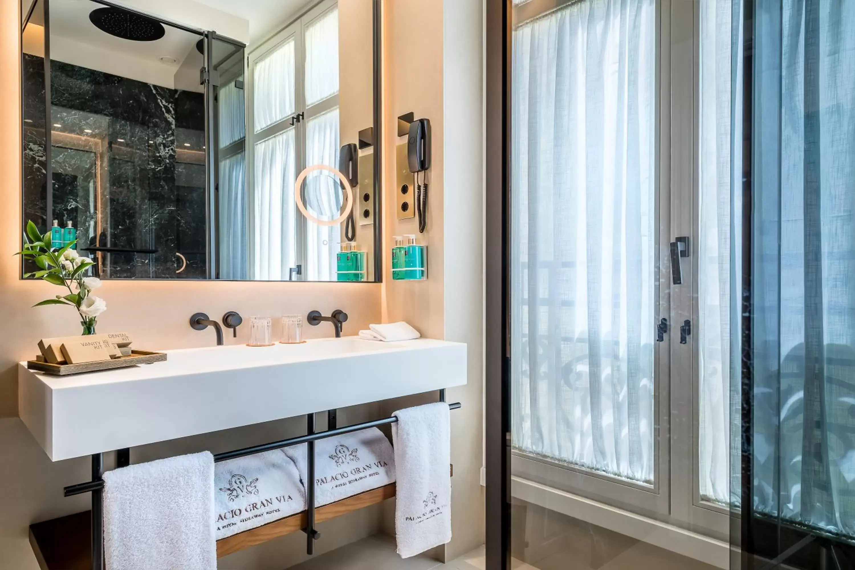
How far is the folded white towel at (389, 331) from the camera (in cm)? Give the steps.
Edges: (358, 334), (416, 330)
Physical span across the line of sight ≈ 22.3 cm
Apparent span = √((416 - 358)² + (334 - 330)²) = 58 px
Focal length ≈ 500 px
Distance = focal length × physical span / apparent span = 500 × 22.3 / 58 = 192.2 cm
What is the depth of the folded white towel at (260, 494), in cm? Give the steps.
Edges: (214, 507), (304, 487)
Physical span across the line of sight ≈ 25.9 cm
Apparent span = √((304 - 214)² + (507 - 487)²) = 92 px
Distance = focal length × physical span / apparent span = 500 × 25.9 / 92 = 140.8 cm
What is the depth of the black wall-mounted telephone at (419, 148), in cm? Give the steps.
Edges: (419, 119), (419, 172)
Physical span across the line of sight ≈ 21.0 cm
Apparent span = 172 - 119 = 53 px
Distance = focal length × physical span / apparent span = 500 × 21.0 / 53 = 198.1 cm
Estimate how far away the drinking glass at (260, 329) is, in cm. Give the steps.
Edges: (260, 316), (260, 346)
Physical span across the line of sight ≈ 10.4 cm
Apparent span = 346 - 316 = 30 px
Distance = focal length × physical span / apparent span = 500 × 10.4 / 30 = 173.3 cm
